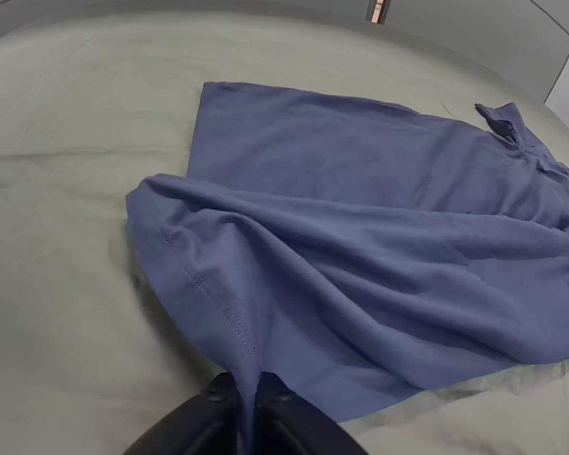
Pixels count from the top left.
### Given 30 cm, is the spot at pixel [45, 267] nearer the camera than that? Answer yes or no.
yes

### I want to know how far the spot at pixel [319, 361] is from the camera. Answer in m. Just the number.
0.136

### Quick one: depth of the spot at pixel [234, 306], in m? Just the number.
0.122

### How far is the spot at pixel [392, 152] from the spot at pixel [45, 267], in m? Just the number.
0.283

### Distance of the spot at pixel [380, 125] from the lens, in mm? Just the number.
276

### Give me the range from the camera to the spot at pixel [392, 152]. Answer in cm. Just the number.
25.0

